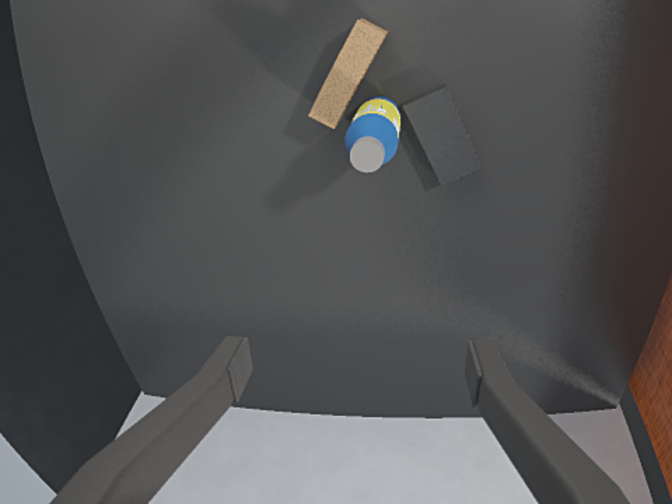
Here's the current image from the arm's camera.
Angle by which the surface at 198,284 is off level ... 0°
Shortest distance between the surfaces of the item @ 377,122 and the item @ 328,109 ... 1.3cm
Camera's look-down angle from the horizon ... 57°
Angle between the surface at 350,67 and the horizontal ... 0°
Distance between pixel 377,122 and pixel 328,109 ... 8.1cm
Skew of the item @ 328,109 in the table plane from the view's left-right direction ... 65°
